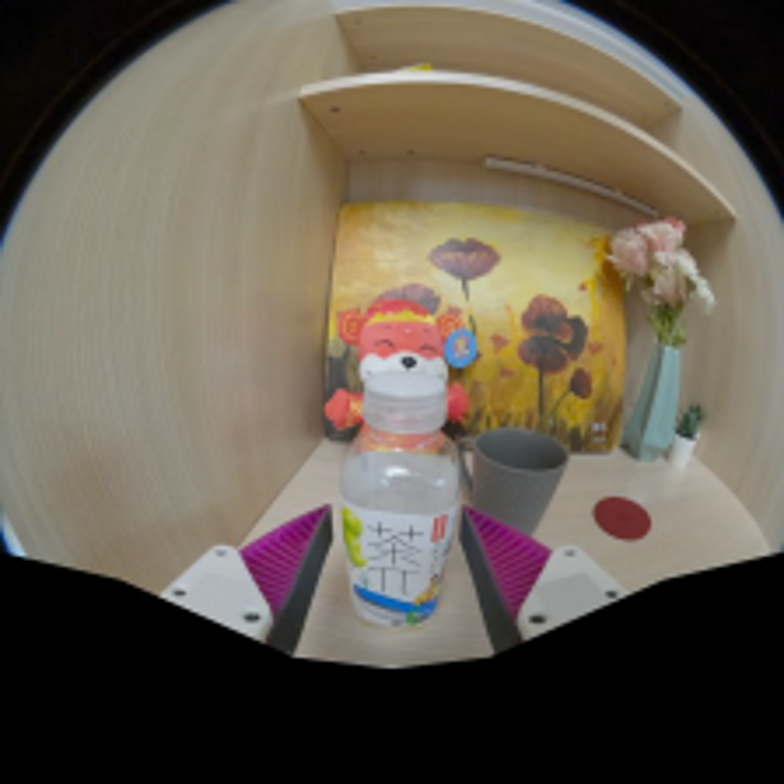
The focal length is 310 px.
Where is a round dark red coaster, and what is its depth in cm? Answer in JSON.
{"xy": [621, 519], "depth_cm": 26.7}
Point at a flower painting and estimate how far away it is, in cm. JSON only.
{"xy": [540, 299], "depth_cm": 42.2}
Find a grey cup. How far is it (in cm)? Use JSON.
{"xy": [519, 456], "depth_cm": 28.8}
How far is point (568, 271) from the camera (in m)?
0.413
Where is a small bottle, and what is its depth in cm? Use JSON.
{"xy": [400, 481], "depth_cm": 13.5}
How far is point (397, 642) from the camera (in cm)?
16.3
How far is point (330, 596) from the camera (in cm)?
20.4
